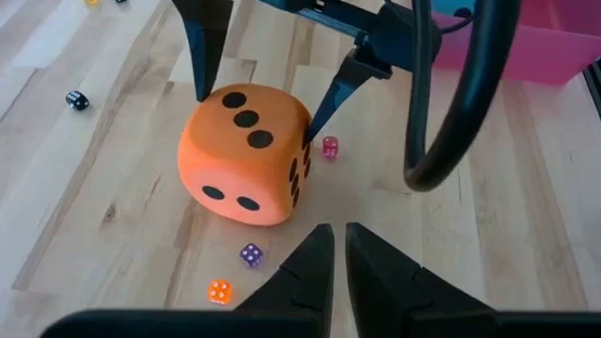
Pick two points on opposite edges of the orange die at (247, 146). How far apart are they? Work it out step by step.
Actual size ≈ 10.3 cm
Edge pixels: (224, 216), (267, 86)
Apparent size = √((267 − 224)² + (216 − 86)²) = 137 px
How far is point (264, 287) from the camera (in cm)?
6.4
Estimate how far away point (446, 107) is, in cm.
36.0
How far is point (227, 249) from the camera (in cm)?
27.8
